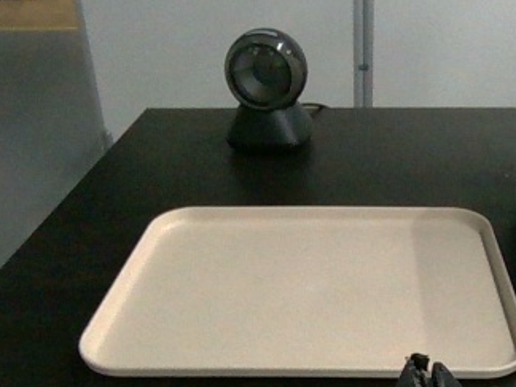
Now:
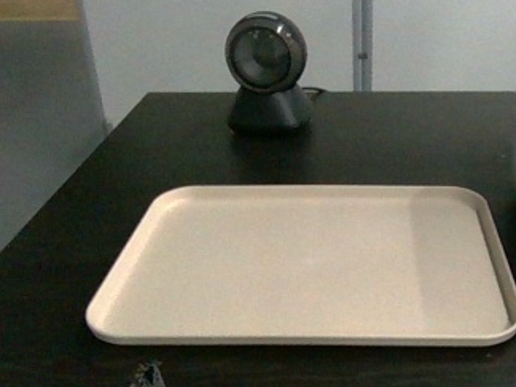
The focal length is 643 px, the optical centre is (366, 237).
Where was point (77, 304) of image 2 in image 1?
[70, 333]
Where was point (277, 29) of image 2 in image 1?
[278, 46]
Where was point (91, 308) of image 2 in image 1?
[85, 337]
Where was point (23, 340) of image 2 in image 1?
[14, 370]
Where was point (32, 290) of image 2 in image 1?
[25, 317]
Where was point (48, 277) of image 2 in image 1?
[42, 303]
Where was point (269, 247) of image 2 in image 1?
[269, 272]
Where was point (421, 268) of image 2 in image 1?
[424, 294]
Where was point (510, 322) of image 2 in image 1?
out of view
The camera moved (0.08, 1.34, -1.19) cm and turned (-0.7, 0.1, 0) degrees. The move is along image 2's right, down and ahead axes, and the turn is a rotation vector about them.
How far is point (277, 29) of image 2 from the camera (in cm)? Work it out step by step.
Match in image 1: (278, 46)
Lens distortion: small
Without the rotation = (278, 46) rotated by (0.7, -0.1, 0) degrees = (277, 37)
Shift in y = 37 - 29 = 8 px, too small to triangulate
Depth: about 71.0 cm
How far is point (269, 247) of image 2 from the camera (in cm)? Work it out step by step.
Match in image 1: (269, 272)
Lens distortion: small
Without the rotation = (269, 272) rotated by (0.7, -0.1, 0) degrees = (268, 264)
Shift in y = 264 - 247 = 17 px
Pixels from centre = 264 - 237 = 27 px
Depth = (focal length * move down - pixels from centre * move ahead) / shift = (643 * 1.34 - 27 * (-1.19)) / 17 = (861.62 - (-32.13)) / 17 = 893.75 / 17 = 52.6 cm
